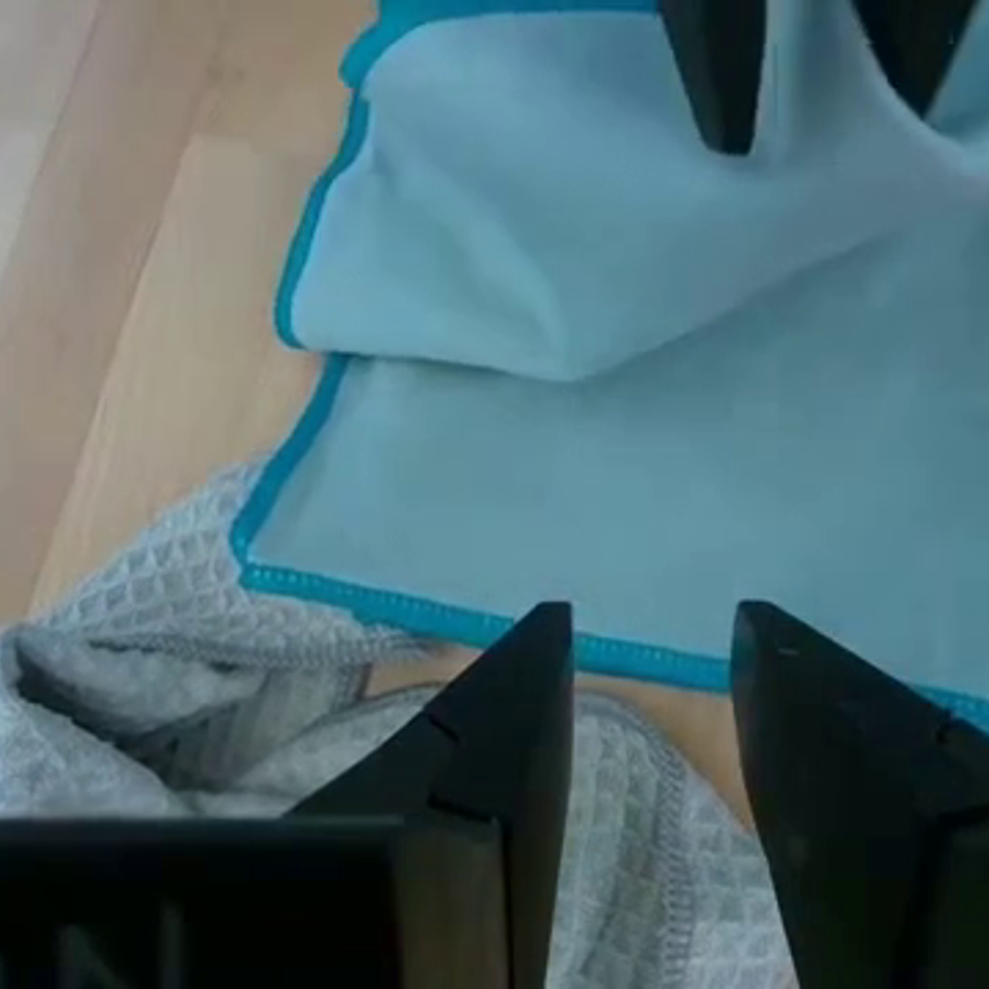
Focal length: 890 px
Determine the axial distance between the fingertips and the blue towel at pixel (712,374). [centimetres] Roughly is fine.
Looks like 12 centimetres.
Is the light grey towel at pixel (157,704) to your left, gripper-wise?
yes
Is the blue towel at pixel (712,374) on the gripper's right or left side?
Easy: right.
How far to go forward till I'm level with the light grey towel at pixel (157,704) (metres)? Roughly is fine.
0.08 metres more.
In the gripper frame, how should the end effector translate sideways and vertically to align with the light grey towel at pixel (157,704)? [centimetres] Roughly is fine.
The gripper should go 10 centimetres to the left and 6 centimetres down.
